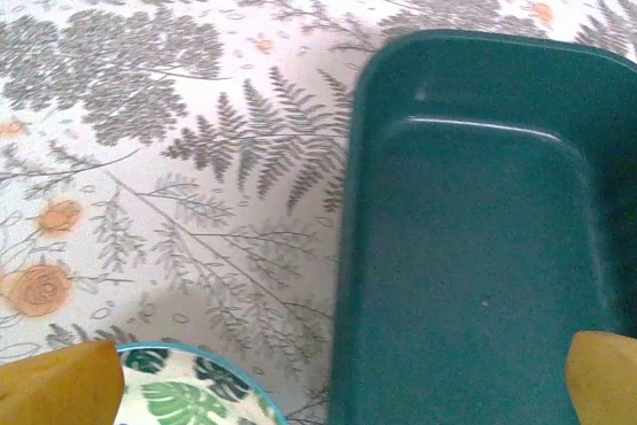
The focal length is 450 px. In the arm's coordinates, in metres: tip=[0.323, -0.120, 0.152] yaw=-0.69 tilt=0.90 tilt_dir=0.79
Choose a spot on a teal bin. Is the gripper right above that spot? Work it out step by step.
Teal bin: at (491, 230)
Spot straight below the gripper: (312, 385)
Offset right in the image ≈ 0.100 m
Offset up in the image ≈ 0.081 m
Image right, in the arm's axes = (cos(yaw), sin(yaw)) = (cos(-0.69), sin(-0.69)) = (0.771, -0.637)
Image up, in the arm's axes = (-sin(yaw), cos(yaw)) = (0.637, 0.771)
Move = offset right × image right + offset up × image up = 0.100 × (0.771, -0.637) + 0.081 × (0.637, 0.771) = (0.129, -0.001) m
New position = tip + move = (0.323, -0.120) + (0.129, -0.001) = (0.452, -0.121) m
Length of the move = √(0.129² + (-0.001)²) = 0.129 m
Lined up (within 0.02 m)? 0.129 ≥ 0.02, so no
